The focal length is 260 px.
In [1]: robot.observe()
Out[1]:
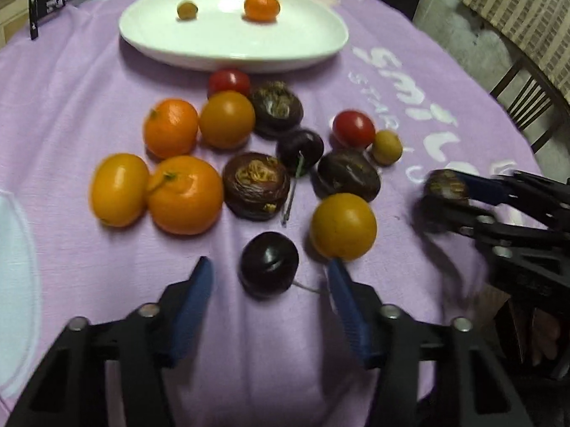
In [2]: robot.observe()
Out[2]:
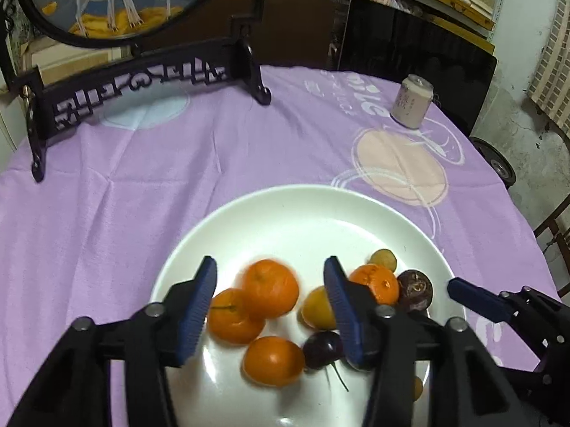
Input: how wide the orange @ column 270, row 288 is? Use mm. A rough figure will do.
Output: ~35 mm.
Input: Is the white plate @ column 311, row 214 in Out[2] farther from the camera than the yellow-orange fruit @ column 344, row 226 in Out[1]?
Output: Yes.
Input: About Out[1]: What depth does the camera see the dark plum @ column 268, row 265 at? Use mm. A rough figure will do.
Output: ~110 mm.
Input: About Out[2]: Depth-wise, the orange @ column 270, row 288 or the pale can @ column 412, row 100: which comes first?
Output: The orange.
